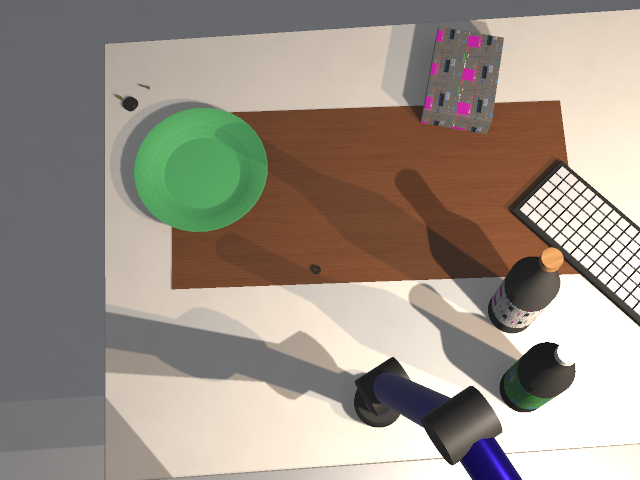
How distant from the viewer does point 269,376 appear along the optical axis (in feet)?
5.051

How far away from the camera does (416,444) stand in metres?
1.505

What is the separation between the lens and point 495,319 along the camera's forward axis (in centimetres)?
153.8

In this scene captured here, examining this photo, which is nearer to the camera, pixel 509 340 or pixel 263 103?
pixel 509 340

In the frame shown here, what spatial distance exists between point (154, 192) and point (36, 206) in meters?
0.860

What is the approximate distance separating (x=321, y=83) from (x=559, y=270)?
53.1cm

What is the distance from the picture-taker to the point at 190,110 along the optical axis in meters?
1.659

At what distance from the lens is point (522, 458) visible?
2177mm

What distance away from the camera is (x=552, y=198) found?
1.614m

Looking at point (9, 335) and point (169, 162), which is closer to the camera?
point (169, 162)

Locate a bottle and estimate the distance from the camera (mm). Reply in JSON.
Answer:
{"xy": [539, 376], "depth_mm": 1325}

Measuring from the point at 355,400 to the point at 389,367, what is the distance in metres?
0.167

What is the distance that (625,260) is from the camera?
1582mm

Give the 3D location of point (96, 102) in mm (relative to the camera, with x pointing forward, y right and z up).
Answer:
(2460, -580, 357)

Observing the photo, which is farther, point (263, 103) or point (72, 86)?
point (72, 86)

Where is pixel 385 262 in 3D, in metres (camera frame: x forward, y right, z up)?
(1.597, 0.110, -0.038)

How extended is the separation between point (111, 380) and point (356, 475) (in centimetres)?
81.7

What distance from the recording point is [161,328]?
1565 mm
